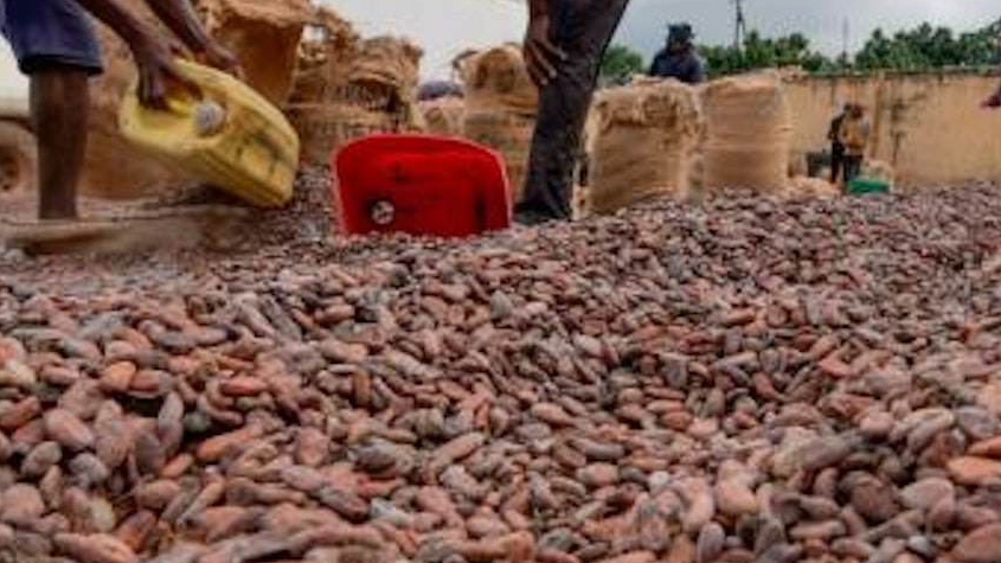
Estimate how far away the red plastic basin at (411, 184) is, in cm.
312.3
